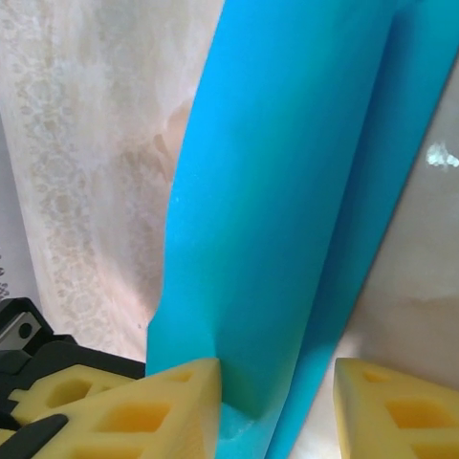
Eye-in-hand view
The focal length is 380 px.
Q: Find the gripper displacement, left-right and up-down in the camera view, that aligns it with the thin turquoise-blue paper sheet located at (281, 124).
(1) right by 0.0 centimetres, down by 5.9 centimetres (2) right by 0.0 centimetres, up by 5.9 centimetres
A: 2
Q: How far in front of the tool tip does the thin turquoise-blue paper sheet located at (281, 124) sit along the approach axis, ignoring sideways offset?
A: 0.8 centimetres
